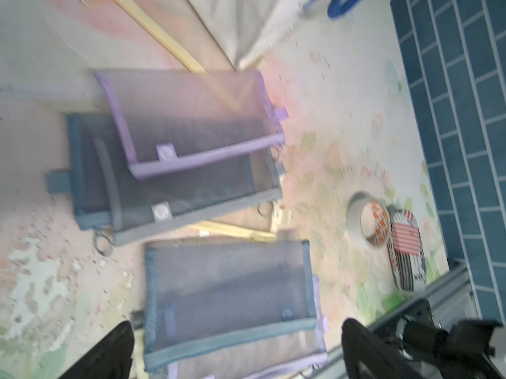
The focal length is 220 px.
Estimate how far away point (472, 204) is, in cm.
55.3
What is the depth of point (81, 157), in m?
0.247
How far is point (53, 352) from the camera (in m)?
0.220
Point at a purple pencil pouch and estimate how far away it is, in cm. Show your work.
Position in the image: (190, 119)
Edge pixels: (116, 126), (266, 92)
Apparent size = sqrt((266 - 116)**2 + (126 - 92)**2) = 154 px
Actual size ~ 23.0 cm
Distance from the camera = focal length * actual size / apparent size = 220 * 23.0 / 154 = 32.9 cm
